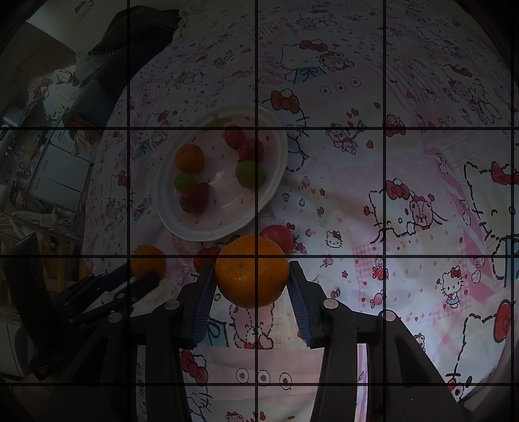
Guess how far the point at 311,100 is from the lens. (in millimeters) 212 millimetres
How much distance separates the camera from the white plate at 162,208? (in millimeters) 262 millimetres
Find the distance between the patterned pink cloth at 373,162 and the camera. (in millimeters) 167 millimetres
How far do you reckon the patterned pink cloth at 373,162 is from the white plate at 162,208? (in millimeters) 266 millimetres
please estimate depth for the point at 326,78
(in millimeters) 211 millimetres
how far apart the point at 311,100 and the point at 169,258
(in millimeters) 278 millimetres
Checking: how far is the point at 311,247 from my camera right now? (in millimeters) 183 millimetres
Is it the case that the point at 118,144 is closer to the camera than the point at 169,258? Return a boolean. False
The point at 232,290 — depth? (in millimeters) 101 millimetres
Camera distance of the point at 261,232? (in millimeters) 191 millimetres
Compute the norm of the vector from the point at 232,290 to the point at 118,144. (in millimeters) 457 millimetres
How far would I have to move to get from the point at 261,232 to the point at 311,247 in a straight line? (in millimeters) 49 millimetres
